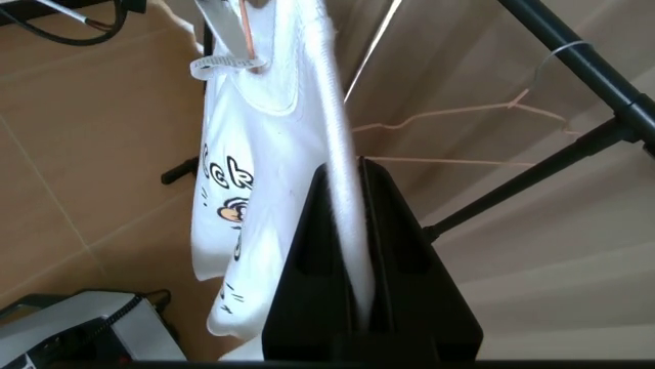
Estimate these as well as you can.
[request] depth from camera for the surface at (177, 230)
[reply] about 1185 millimetres
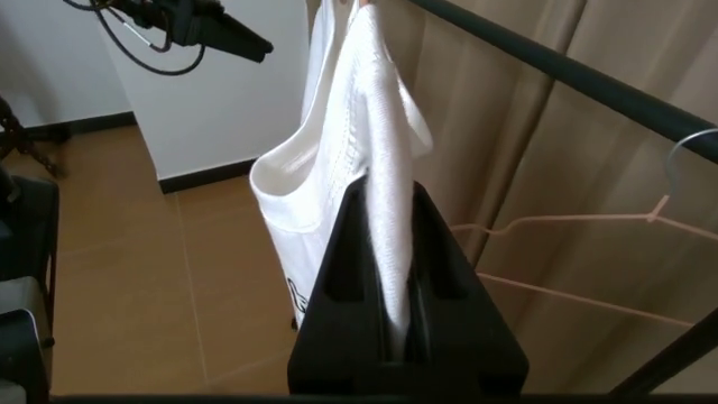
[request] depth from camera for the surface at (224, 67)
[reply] about 1494 millimetres
